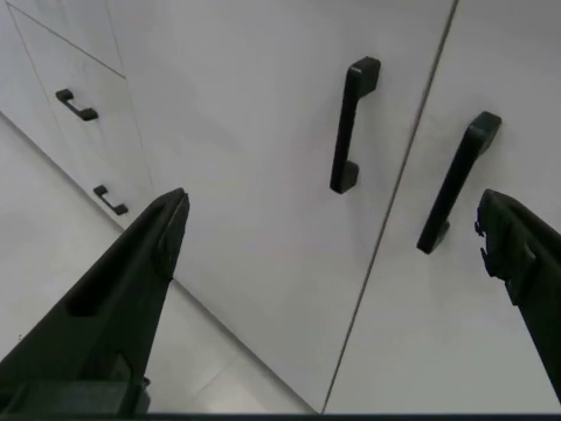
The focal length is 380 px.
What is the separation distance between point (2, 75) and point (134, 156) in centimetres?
62.2

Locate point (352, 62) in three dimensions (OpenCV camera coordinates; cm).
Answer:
(4.5, -9.4, 24.0)

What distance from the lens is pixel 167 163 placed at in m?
0.529

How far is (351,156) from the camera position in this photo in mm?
278

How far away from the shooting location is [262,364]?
761 mm

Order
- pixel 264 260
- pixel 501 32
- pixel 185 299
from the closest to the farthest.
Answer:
pixel 501 32 < pixel 264 260 < pixel 185 299

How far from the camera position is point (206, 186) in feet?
1.581

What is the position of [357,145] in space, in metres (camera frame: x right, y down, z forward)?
(0.054, -0.046, 0.270)

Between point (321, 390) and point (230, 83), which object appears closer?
point (230, 83)

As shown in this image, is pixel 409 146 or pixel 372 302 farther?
pixel 372 302

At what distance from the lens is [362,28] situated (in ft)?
0.730

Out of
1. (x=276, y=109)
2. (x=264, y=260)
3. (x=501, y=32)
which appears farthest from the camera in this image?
(x=264, y=260)

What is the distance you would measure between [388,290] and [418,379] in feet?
0.339

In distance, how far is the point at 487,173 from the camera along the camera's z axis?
0.207 meters

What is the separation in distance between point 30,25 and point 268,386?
0.757m

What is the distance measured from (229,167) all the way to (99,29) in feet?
0.819

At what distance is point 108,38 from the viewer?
475 mm

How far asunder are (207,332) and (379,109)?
0.689 meters

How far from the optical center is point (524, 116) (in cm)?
17.9

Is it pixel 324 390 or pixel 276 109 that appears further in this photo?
pixel 324 390

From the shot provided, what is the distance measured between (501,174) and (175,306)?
77.8 centimetres

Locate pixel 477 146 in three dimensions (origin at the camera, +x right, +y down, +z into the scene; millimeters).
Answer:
(96, -31, 179)

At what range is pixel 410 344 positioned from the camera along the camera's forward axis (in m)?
0.334
